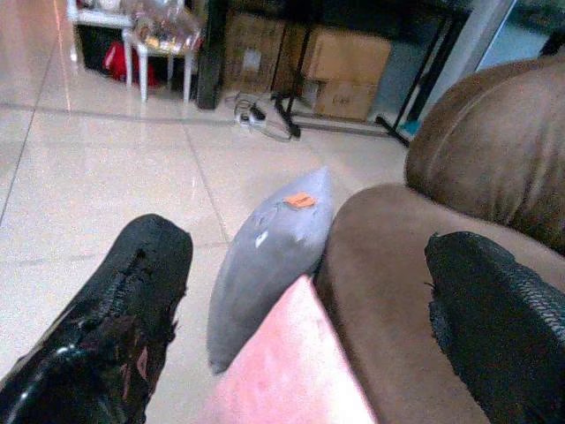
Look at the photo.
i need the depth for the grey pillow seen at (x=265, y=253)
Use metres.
0.570 metres
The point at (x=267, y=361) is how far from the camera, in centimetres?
43.3 centimetres
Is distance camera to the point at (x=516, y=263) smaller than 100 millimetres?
yes
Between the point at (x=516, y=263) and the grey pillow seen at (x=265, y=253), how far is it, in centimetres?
49.9 centimetres
